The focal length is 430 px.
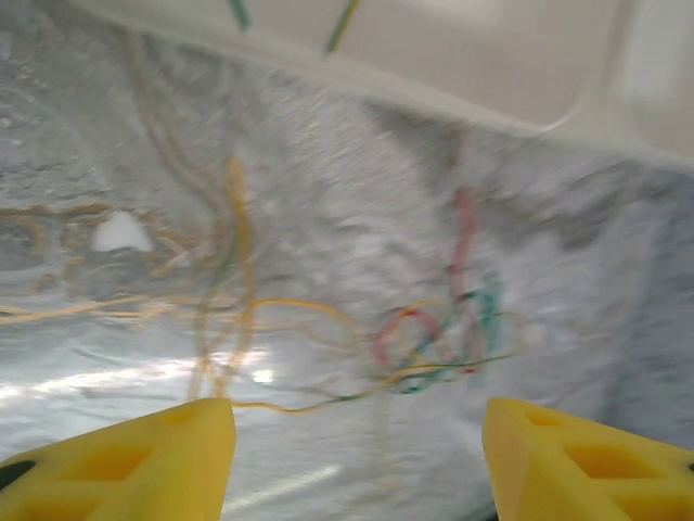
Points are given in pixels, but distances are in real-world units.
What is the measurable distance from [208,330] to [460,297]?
189 mm

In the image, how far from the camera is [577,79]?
8.23 inches

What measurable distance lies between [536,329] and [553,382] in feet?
0.324

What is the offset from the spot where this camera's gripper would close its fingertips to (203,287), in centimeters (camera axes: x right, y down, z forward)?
(-7.3, -2.3, 11.2)

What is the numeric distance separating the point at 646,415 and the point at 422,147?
1.883ft

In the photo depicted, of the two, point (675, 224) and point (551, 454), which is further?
point (675, 224)

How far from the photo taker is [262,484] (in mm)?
263

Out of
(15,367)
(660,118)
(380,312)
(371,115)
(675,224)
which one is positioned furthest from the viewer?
(675,224)

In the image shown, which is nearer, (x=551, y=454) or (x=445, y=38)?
(x=551, y=454)

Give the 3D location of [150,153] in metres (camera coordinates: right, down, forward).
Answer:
(-0.084, -0.045, 0.175)

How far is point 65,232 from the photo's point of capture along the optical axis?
0.545 ft

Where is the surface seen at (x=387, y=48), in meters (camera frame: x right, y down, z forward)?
(0.018, -0.110, 0.220)

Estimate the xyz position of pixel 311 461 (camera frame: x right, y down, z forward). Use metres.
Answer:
(-0.027, 0.133, 0.281)

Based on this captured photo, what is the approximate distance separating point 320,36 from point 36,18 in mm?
110

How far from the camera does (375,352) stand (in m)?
0.287

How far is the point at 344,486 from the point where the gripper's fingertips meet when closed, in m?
0.251

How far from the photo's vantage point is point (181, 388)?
213 millimetres

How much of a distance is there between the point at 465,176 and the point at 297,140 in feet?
0.425

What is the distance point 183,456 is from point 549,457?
0.059m

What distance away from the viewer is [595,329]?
0.487 metres

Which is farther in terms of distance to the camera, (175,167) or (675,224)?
(675,224)

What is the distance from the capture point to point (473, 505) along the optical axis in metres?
0.436

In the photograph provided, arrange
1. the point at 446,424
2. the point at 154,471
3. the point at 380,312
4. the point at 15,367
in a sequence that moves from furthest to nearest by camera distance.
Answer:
the point at 446,424
the point at 380,312
the point at 15,367
the point at 154,471

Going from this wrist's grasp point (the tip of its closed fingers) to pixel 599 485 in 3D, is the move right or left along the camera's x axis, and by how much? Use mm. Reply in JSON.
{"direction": "right", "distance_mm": 33}

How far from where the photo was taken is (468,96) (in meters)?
0.255

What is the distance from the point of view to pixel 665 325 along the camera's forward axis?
0.572 metres

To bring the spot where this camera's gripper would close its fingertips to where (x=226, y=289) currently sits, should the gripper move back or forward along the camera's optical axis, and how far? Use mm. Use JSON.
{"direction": "forward", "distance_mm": 119}
